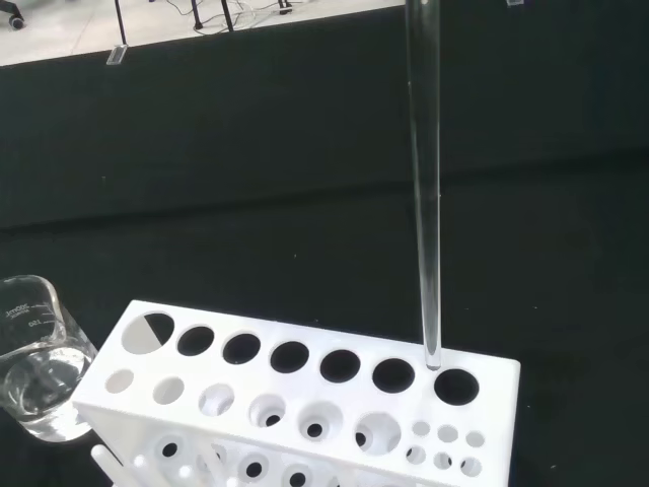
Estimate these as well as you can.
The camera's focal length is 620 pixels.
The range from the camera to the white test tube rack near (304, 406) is 31.4 cm.
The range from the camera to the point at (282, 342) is 34.4 cm.
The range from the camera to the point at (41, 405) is 39.8 cm.
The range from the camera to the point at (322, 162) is 59.0 cm.
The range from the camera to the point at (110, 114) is 70.7 cm.
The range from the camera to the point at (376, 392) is 31.3 cm.
